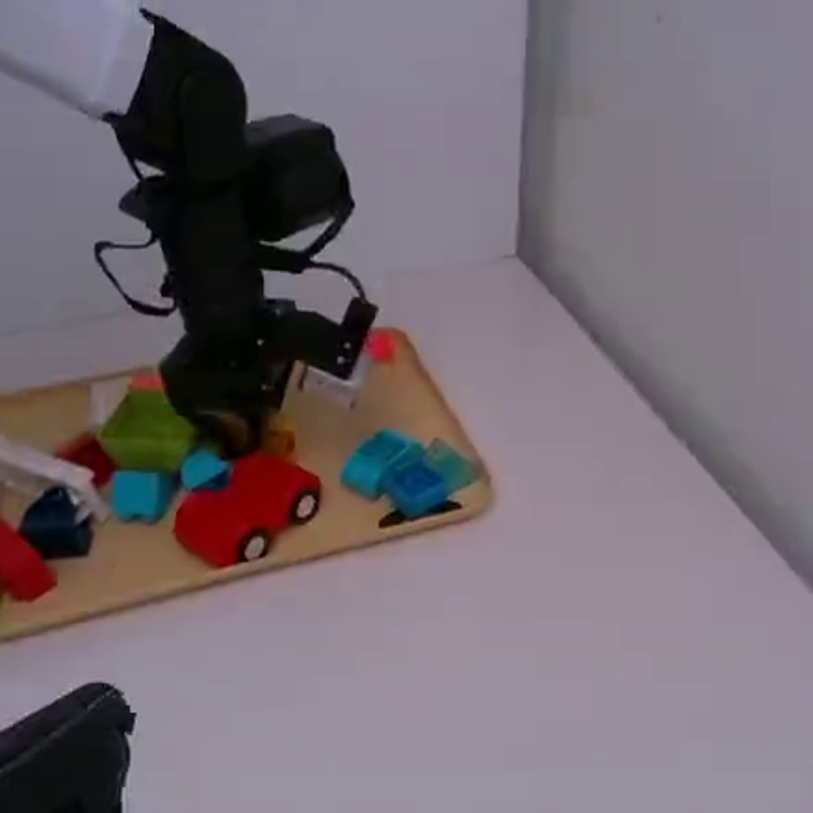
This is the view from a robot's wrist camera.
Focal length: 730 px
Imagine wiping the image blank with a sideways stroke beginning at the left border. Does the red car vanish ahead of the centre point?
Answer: yes
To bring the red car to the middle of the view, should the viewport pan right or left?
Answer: left
